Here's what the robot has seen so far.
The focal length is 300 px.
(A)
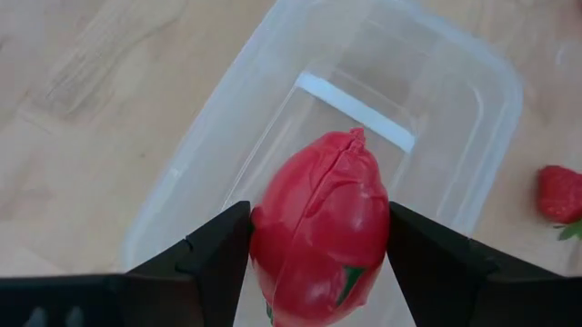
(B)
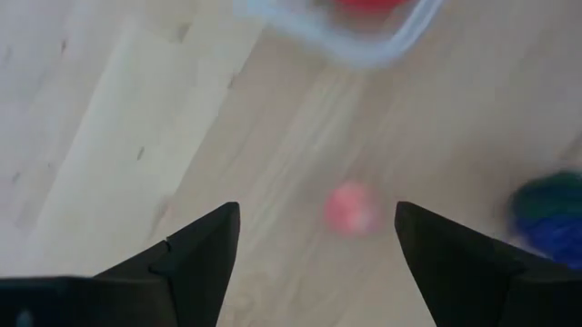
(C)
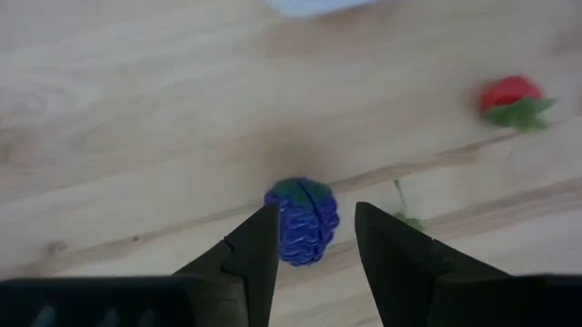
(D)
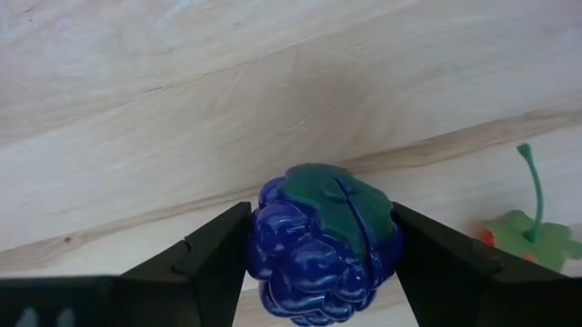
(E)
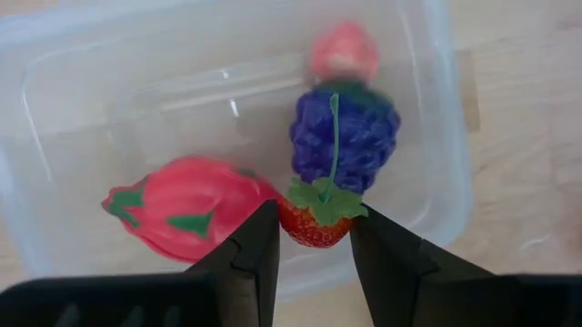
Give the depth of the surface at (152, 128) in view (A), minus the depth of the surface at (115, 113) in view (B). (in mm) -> -43 mm
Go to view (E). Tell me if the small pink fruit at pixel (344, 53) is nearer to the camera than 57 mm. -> No
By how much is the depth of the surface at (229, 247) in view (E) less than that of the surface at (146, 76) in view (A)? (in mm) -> 103 mm
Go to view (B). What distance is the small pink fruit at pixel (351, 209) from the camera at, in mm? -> 183 mm
